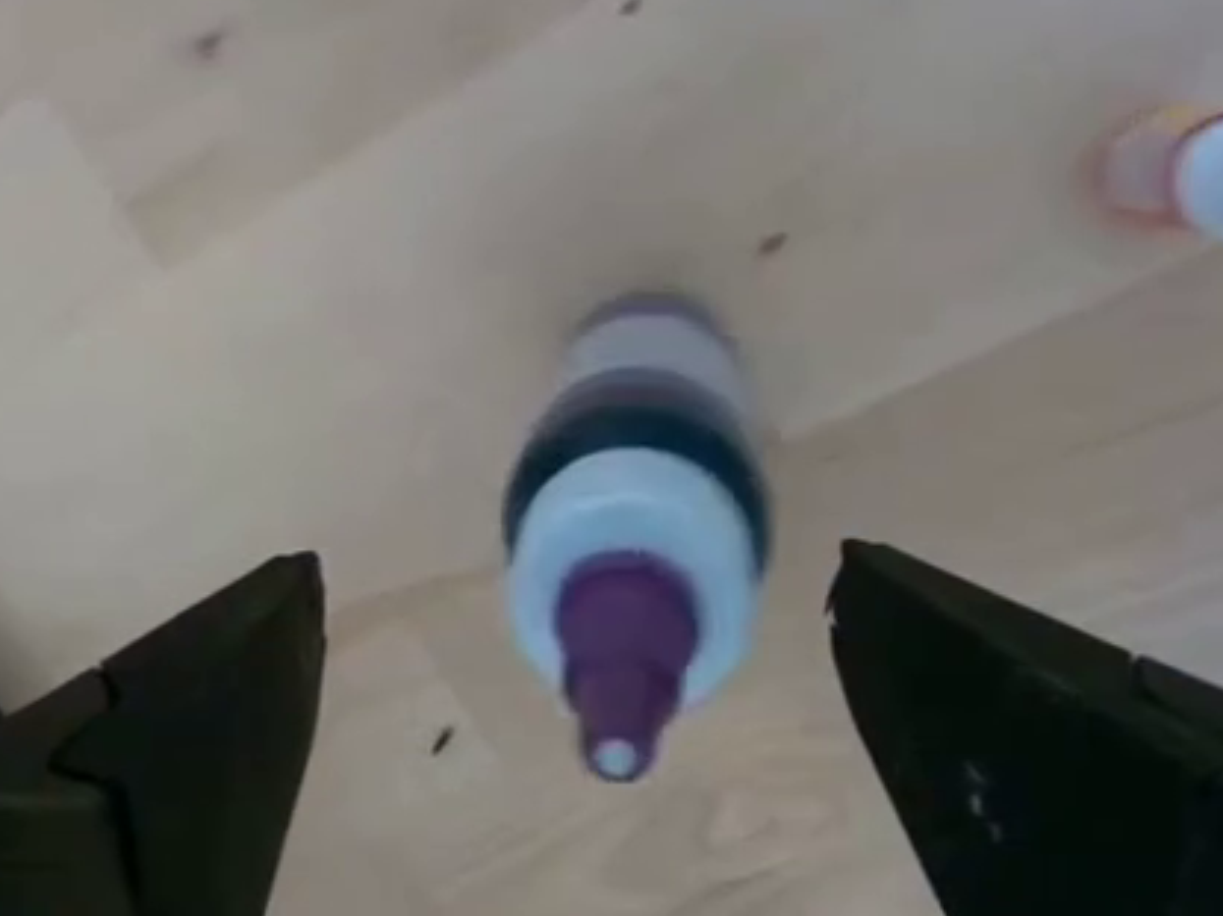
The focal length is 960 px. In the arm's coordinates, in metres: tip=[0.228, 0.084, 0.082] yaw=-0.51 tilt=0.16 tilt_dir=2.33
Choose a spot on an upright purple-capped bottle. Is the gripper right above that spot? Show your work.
Upright purple-capped bottle: at (629, 558)
Where the gripper would land: (575, 536)
Error right in the picture ~ 0.006 m
Error up in the picture ~ -0.001 m
Picture right, in the arm's axes = (cos(yaw), sin(yaw)) = (cos(-0.51), sin(-0.51)) = (0.873, -0.488)
Picture up, in the arm's axes = (-sin(yaw), cos(yaw)) = (0.488, 0.873)
Move = error right * picture right + error up * picture up = 0.006 * (0.873, -0.488) + (-0.001) * (0.488, 0.873) = (0.005, -0.004) m
New position = tip + move = (0.228, 0.084) + (0.005, -0.004) = (0.233, 0.080) m
Length of the move = sqrt(0.005**2 + (-0.004)**2) = 0.006 m
Lined up (within 0.02 m)? 0.006 < 0.02, so yes
